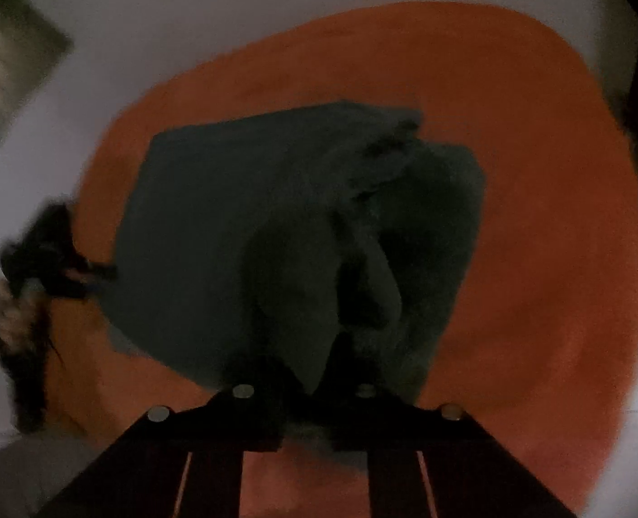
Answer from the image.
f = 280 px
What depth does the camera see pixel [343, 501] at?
I'd estimate 18.1 cm.
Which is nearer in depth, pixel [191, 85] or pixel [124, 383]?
That's pixel [124, 383].
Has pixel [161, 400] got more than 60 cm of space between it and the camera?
no
